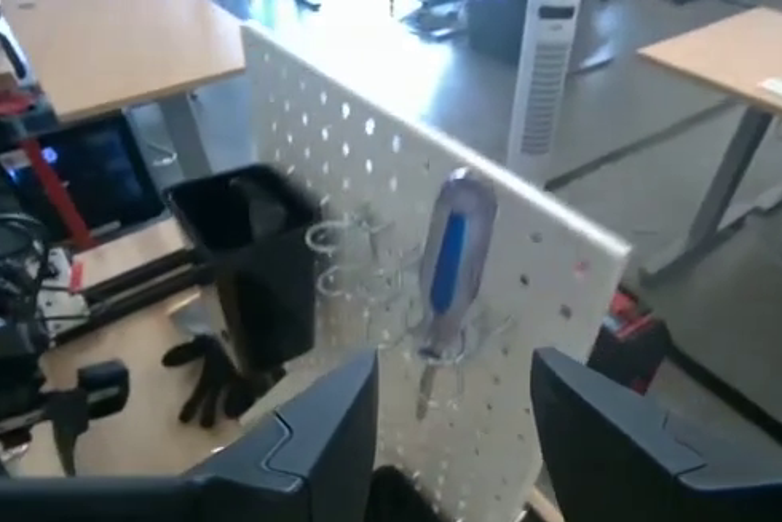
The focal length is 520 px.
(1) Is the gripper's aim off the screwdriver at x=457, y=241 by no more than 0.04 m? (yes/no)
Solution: Yes
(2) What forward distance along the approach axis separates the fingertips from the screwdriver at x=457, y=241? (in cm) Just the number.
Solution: 15.0
